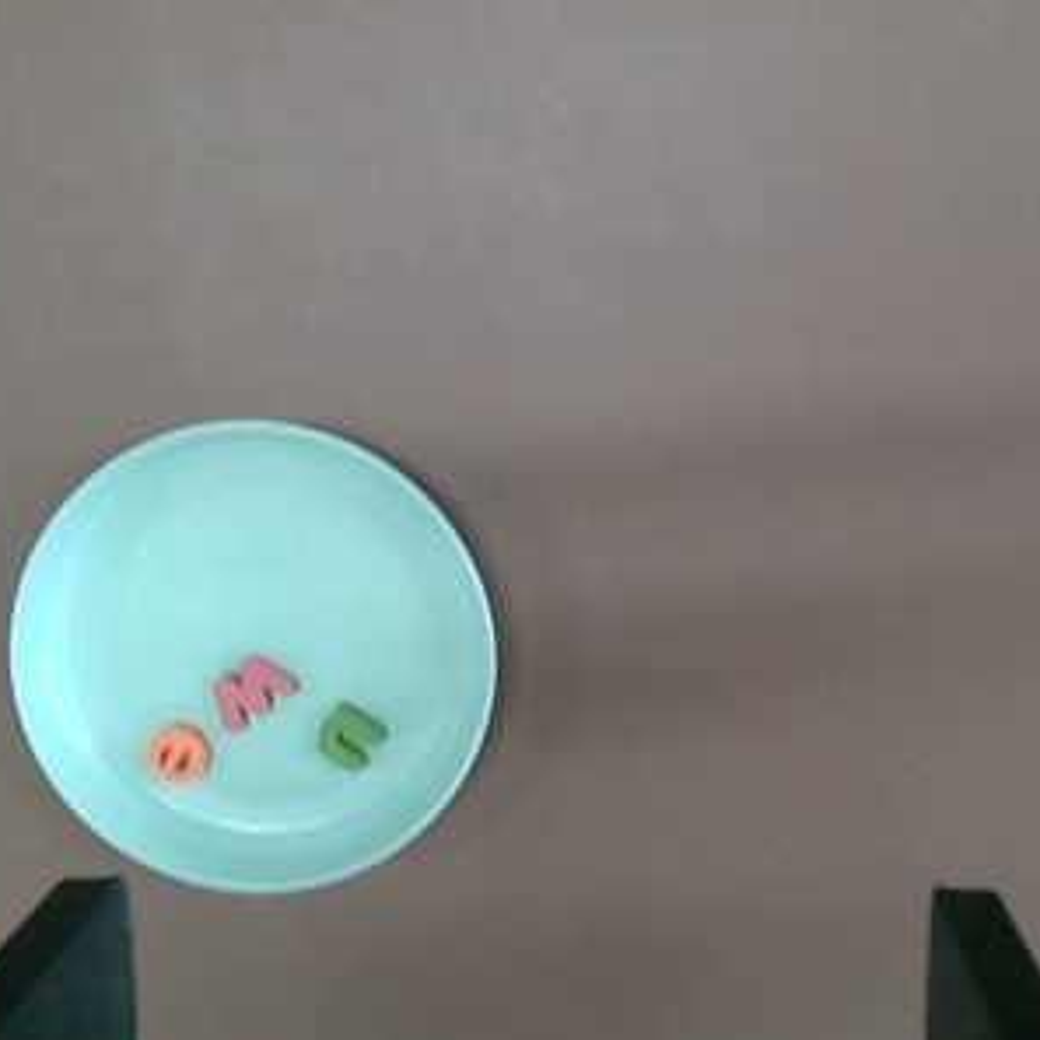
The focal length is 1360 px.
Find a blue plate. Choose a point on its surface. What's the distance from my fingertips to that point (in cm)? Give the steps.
Where the fingertips would meet: pixel (543, 915), depth ≈ 16.4 cm
Blue plate: pixel (253, 646), depth ≈ 57.4 cm
Forward = object depth - fingertip depth = 57.4 - 16.4 = 41.0 cm
Right of the fingertips ≈ -15.0 cm
Down from the fingertips ≈ 3.5 cm
Total distance = √(forward² + right² + down²) = √(41.0² + (-15.0)² + 3.5²) = 43.8 cm
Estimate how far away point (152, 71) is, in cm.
55.0
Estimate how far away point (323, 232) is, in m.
0.559
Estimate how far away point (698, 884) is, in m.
0.592
